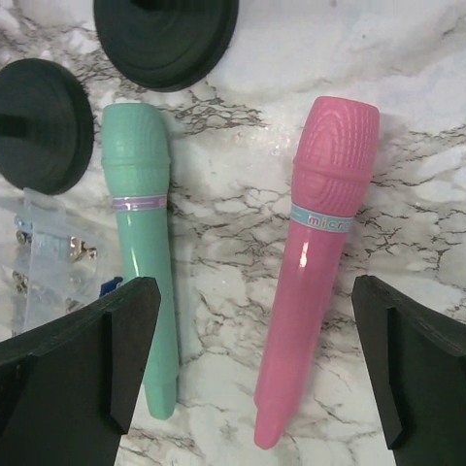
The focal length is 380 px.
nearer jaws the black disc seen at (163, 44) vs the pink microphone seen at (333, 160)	the pink microphone
